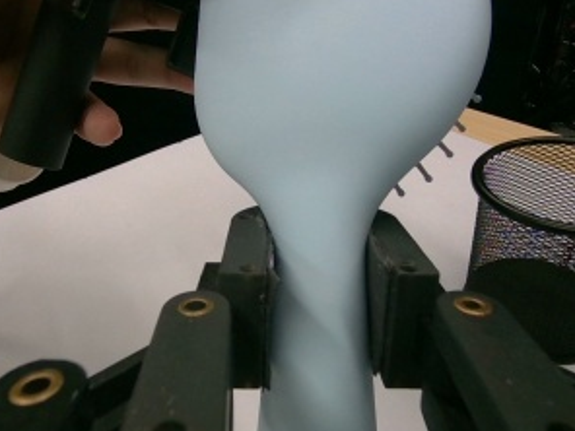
- What's the distance from my viewpoint to the handle near <321, 352>, in cm? Digits only.
= 8.5
- Need depth of the surface at <45, 70> from the camera. Measure in cm. Digits only.
= 16.1
- nearer the camera? the surface at <453, 138> or the surface at <552, 96>
= surface at <453, 138>
- Quick one: depth of the surface at <57, 412>, in cm? Digits only.
= 5.0
